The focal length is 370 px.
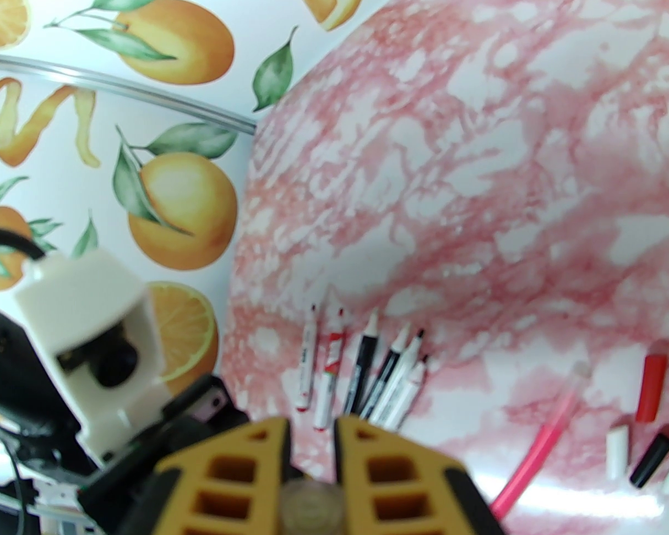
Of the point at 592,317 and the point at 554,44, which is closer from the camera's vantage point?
the point at 592,317

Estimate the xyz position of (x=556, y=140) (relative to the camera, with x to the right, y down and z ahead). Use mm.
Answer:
(164, -90, 218)

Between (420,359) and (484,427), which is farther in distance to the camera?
(420,359)

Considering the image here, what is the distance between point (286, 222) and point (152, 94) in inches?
19.98

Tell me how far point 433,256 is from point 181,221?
0.64 metres

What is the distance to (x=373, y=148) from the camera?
1.335ft

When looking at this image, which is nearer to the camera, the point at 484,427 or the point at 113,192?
the point at 484,427

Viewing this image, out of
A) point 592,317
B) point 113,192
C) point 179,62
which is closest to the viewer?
point 592,317

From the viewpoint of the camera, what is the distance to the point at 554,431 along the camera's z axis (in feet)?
0.57

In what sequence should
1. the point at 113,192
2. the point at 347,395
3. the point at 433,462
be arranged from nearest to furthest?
the point at 433,462 → the point at 347,395 → the point at 113,192

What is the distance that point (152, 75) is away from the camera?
664mm

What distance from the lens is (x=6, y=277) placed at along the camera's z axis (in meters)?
0.52

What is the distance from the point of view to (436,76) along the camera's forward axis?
334 millimetres

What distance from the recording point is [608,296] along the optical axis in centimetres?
17.4

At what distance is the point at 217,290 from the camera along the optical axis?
80.5 cm

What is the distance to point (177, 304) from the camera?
29.49 inches

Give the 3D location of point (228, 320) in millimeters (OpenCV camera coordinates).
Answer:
(-207, 105, 700)

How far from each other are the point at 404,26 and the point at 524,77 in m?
0.22

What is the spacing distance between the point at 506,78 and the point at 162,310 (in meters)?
0.75

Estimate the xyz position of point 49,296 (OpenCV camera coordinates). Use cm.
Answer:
(-8.1, 0.9, 8.0)

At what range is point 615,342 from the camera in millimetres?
164

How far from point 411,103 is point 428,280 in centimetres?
19.6

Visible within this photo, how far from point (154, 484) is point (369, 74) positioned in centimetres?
49.9
